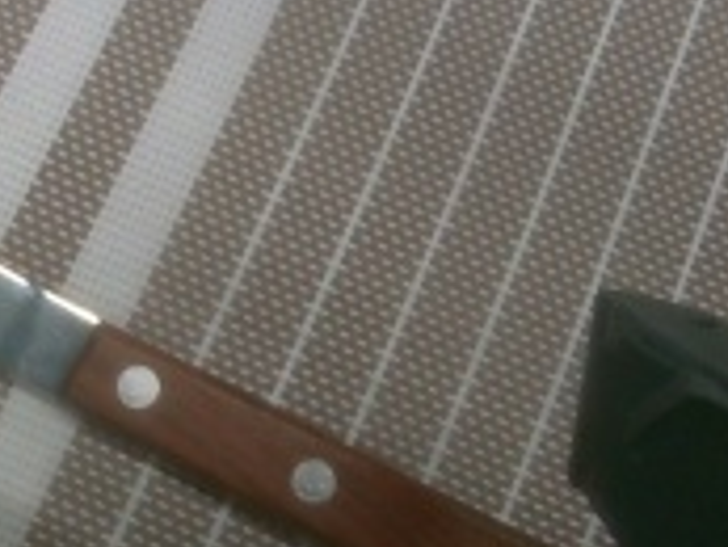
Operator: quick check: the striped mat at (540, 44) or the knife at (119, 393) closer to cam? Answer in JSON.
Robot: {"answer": "knife"}
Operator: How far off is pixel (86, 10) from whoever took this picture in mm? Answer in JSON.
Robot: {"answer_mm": 145}
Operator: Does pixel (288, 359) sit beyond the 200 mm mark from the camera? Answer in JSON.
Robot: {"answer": false}
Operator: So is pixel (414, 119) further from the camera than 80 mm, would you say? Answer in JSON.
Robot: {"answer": true}
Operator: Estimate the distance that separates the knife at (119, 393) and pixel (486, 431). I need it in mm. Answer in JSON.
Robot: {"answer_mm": 58}
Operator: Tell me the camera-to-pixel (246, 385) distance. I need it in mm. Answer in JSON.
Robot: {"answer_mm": 142}
